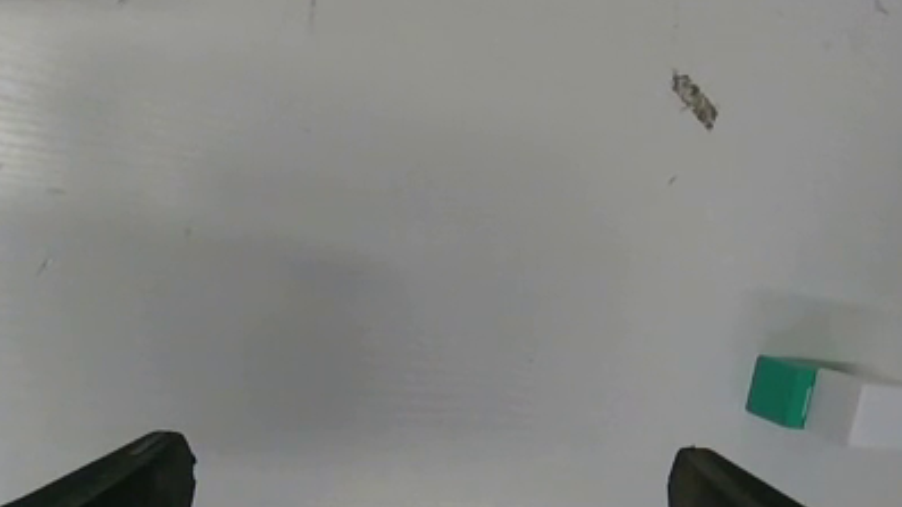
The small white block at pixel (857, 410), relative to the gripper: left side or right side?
From what I can see, right.
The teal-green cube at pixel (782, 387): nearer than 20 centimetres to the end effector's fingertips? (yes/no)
No.
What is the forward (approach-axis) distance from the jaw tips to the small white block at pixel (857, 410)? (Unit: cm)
Estimated 15.7 centimetres.
